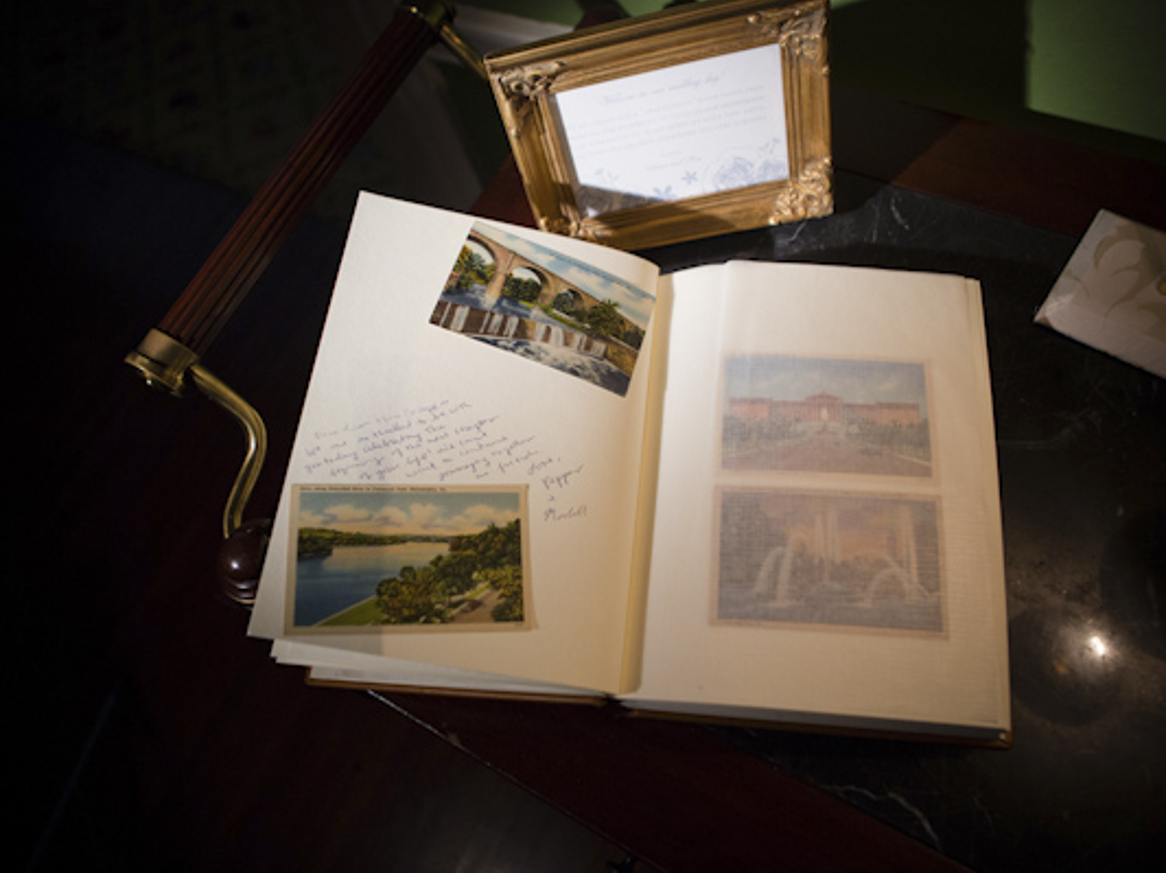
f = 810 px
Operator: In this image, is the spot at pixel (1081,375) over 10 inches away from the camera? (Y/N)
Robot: Y.
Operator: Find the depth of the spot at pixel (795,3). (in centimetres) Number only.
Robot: 46.9
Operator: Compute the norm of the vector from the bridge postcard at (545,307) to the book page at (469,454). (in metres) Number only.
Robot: 0.111
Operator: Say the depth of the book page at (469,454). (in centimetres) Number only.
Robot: 49.8
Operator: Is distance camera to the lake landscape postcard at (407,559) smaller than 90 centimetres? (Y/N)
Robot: Y.
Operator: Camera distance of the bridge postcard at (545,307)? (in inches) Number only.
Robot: 20.9
